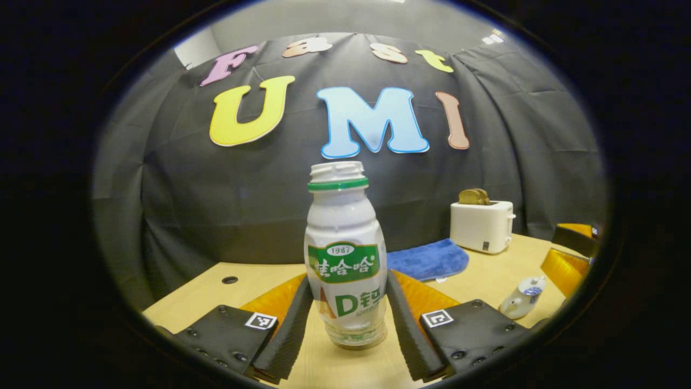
What's the camera's distance to the surface at (x=235, y=299)? Use millimetres.
300 millimeters

What's the camera's distance to the surface at (x=382, y=70)? Use millimetres.
561 millimeters

What's the camera's distance to the surface at (x=404, y=200)? Use millimetres.
558 millimeters

